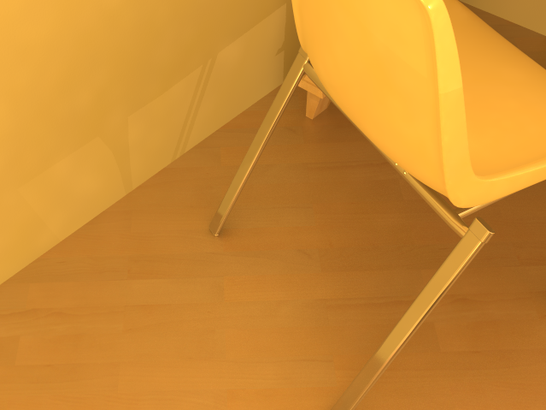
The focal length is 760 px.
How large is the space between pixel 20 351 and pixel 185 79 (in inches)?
26.5

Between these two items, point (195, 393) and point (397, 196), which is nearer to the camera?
point (195, 393)

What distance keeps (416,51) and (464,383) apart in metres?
0.69

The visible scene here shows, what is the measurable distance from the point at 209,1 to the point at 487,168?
0.72 m

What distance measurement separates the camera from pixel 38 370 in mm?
1383

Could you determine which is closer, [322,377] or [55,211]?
[322,377]

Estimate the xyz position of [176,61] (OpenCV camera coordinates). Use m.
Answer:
(-0.21, -0.30, 1.60)

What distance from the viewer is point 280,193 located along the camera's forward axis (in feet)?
5.60

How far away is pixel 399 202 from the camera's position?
1695mm

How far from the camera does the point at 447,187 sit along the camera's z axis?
3.52 ft

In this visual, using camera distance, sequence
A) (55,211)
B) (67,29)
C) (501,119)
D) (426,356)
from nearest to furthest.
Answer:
(501,119), (67,29), (426,356), (55,211)

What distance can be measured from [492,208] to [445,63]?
829mm

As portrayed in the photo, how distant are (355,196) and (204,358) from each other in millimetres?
526

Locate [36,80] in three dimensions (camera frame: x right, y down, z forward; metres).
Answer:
(-0.42, -0.22, 1.33)

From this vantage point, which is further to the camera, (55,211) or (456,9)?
(55,211)

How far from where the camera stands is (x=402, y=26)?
942mm

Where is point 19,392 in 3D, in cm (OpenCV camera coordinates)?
(-47, 34, 135)

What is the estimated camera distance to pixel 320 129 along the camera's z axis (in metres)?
1.86

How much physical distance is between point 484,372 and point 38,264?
2.97 feet

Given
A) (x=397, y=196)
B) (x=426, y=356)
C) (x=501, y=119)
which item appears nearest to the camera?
(x=501, y=119)

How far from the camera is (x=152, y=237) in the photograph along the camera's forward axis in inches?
63.5

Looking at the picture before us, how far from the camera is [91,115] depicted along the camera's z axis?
1484 millimetres

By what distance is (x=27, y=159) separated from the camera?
4.61 feet
